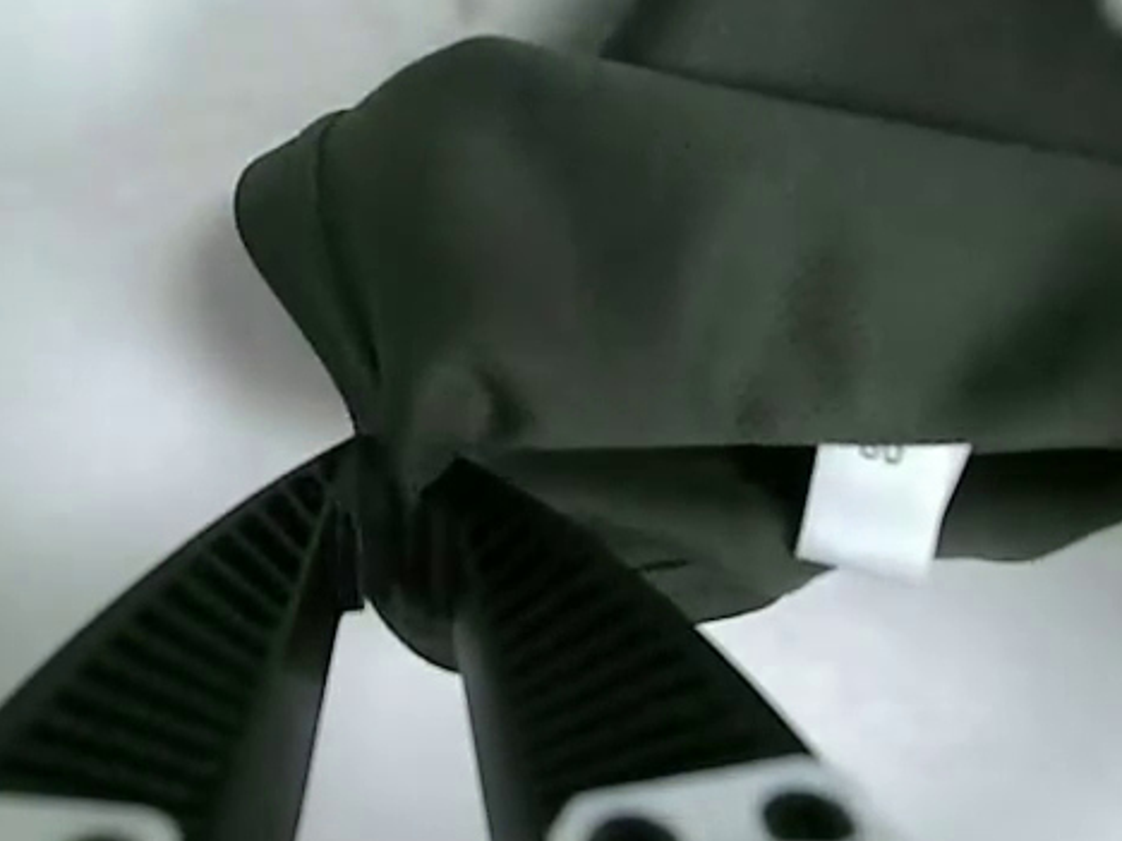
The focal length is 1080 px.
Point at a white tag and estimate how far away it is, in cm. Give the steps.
Pixel: (878, 506)
Edge pixels: (809, 491), (942, 512)
Span in pixels = √((942 − 809)² + (512 − 491)²) = 135 px
Actual span ≈ 2.0 cm
Distance = focal length × actual span ÷ span in pixels = 1080 × 2.0 ÷ 135 = 16.0 cm
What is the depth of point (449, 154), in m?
0.136
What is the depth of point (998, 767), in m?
0.205
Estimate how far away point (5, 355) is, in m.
0.189
